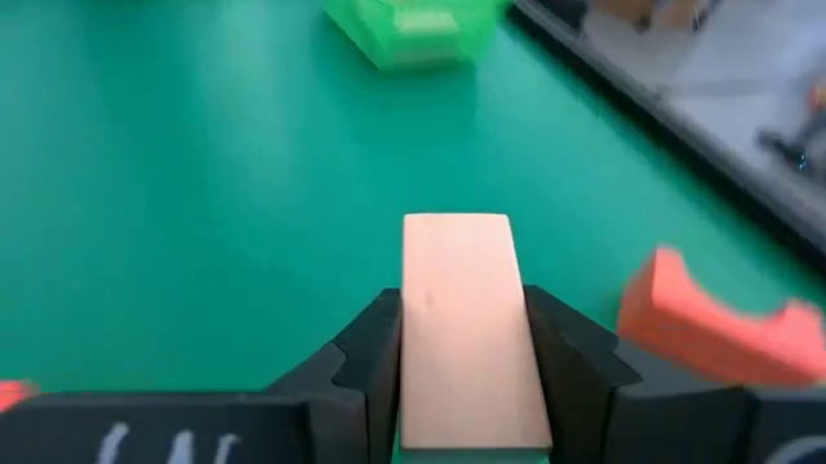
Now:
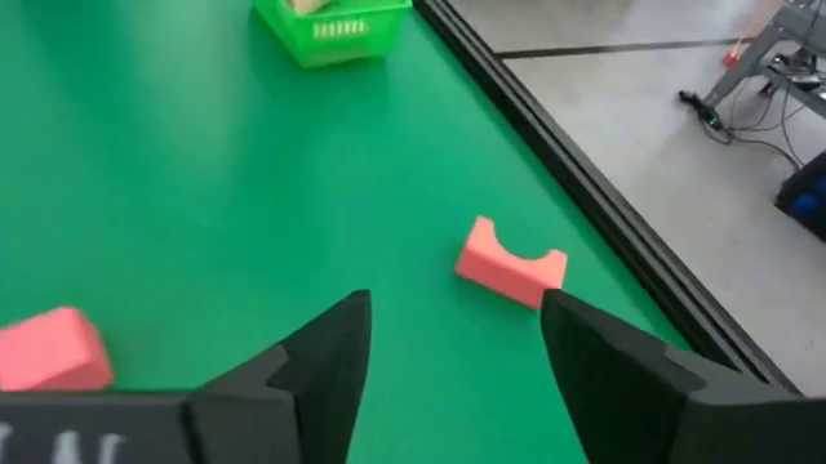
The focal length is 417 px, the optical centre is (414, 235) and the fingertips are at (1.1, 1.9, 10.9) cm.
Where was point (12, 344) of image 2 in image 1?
out of view
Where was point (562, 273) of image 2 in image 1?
[814, 343]
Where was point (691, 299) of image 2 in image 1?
out of view
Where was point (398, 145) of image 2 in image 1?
[503, 159]
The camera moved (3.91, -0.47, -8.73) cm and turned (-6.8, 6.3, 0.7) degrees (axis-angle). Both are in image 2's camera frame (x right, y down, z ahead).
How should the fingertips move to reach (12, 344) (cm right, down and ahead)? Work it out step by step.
Same point in image 1: out of view, so can't triangulate
Depth: about 17.2 cm
Right of the camera: about -16.8 cm
Down from the camera: about 4.6 cm
From the fingertips = (right, down, depth) - fingertips = (-16.8, 4.6, 17.2) - (1.1, 1.9, 10.9) = (-17.9, 2.7, 6.3) cm
Would the fingertips close on that exact spot? no
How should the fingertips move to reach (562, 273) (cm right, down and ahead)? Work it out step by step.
Same point in image 1: (814, 343)
Lens distortion: small
Without the rotation = (814, 343) rotated by (6.8, -6.3, -0.7) degrees = (728, 280)
Parallax in x = 728 - 562 = 166 px
Pixels from centre = 728 - 414 = 314 px
Depth = (focal length * move right - pixels from centre * move ahead) / parallax = (417 * 3.91 - 314 * (-8.73)) / 166 = (1630.47 - (-2741.22)) / 166 = 4371.69 / 166 = 26.3 cm
Right of the camera = (x - centre x) * depth / focal length = (562 - 414) * 26.3 / 417 = 9.3 cm
Down from the camera = (y - centre y) * depth / focal length = (273 - 235) * 26.3 / 417 = 2.4 cm
From the fingertips = (right, down, depth) - fingertips = (9.3, 2.4, 26.3) - (1.1, 1.9, 10.9) = (8.2, 0.5, 15.4) cm
Would the fingertips close on that exact spot? no
